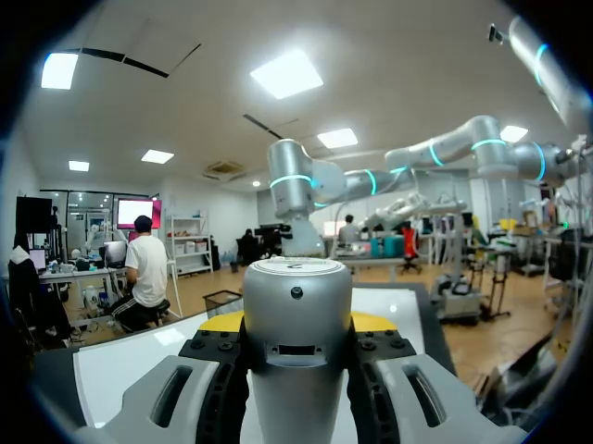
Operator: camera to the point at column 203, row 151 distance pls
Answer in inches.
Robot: Roughly 125.9 inches.
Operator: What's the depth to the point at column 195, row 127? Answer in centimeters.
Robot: Roughly 235.6 centimeters.
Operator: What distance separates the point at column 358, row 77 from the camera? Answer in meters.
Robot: Roughly 1.625 meters.
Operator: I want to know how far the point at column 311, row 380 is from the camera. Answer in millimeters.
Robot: Roughly 67 millimeters.
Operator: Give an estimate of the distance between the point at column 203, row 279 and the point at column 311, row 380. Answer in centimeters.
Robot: Roughly 451.6 centimeters.
